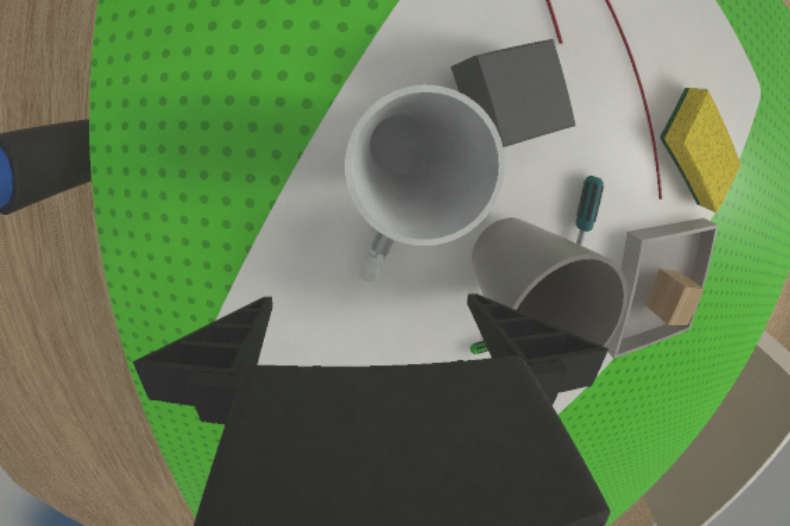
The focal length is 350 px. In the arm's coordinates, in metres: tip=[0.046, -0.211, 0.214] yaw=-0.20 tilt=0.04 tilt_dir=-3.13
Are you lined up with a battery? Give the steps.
Battery: pixel (376, 257)
Spot straight below the gripper: (366, 210)
Error right in the picture ~ 0.007 m
Error up in the picture ~ -0.031 m
Picture right, in the arm's axes = (cos(yaw), sin(yaw)) = (cos(-0.20), sin(-0.20)) = (0.980, -0.199)
Picture up, in the arm's axes = (-sin(yaw), cos(yaw)) = (0.199, 0.980)
Move = error right * picture right + error up * picture up = 0.007 * (0.980, -0.199) + (-0.031) * (0.199, 0.980) = (0.001, -0.032) m
Target = tip + move = (0.046, -0.211) + (0.001, -0.032) = (0.047, -0.243) m
Distance to move = sqrt(0.001**2 + (-0.032)**2) = 0.032 m
Lined up (within 0.02 m)? 0.032 >= 0.02, so no
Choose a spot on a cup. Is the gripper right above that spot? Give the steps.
Cup: pixel (425, 165)
Spot straight below the gripper: (366, 210)
Error right in the picture ~ 0.041 m
Error up in the picture ~ 0.036 m
Picture right, in the arm's axes = (cos(yaw), sin(yaw)) = (cos(-0.20), sin(-0.20)) = (0.980, -0.199)
Picture up, in the arm's axes = (-sin(yaw), cos(yaw)) = (0.199, 0.980)
Move = error right * picture right + error up * picture up = 0.041 * (0.980, -0.199) + 0.036 * (0.199, 0.980) = (0.047, 0.027) m
Target = tip + move = (0.046, -0.211) + (0.047, 0.027) = (0.093, -0.184) m
Distance to move = sqrt(0.047**2 + 0.027**2) = 0.054 m
Lined up (within 0.02 m)? 0.054 >= 0.02, so no
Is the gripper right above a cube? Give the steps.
Cube: pixel (518, 89)
Spot straight below the gripper: (366, 210)
Error right in the picture ~ 0.087 m
Error up in the picture ~ 0.090 m
Picture right, in the arm's axes = (cos(yaw), sin(yaw)) = (cos(-0.20), sin(-0.20)) = (0.980, -0.199)
Picture up, in the arm's axes = (-sin(yaw), cos(yaw)) = (0.199, 0.980)
Move = error right * picture right + error up * picture up = 0.087 * (0.980, -0.199) + 0.090 * (0.199, 0.980) = (0.103, 0.071) m
Target = tip + move = (0.046, -0.211) + (0.103, 0.071) = (0.149, -0.140) m
Distance to move = sqrt(0.103**2 + 0.071**2) = 0.125 m
Lined up (within 0.02 m)? 0.125 >= 0.02, so no
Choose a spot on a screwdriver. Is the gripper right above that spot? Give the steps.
Screwdriver: pixel (588, 205)
Spot straight below the gripper: (366, 210)
Error right in the picture ~ 0.181 m
Error up in the picture ~ 0.013 m
Picture right, in the arm's axes = (cos(yaw), sin(yaw)) = (cos(-0.20), sin(-0.20)) = (0.980, -0.199)
Picture up, in the arm's axes = (-sin(yaw), cos(yaw)) = (0.199, 0.980)
Move = error right * picture right + error up * picture up = 0.181 * (0.980, -0.199) + 0.013 * (0.199, 0.980) = (0.180, -0.023) m
Target = tip + move = (0.046, -0.211) + (0.180, -0.023) = (0.226, -0.234) m
Distance to move = sqrt(0.180**2 + (-0.023)**2) = 0.181 m
Lined up (within 0.02 m)? 0.181 >= 0.02, so no
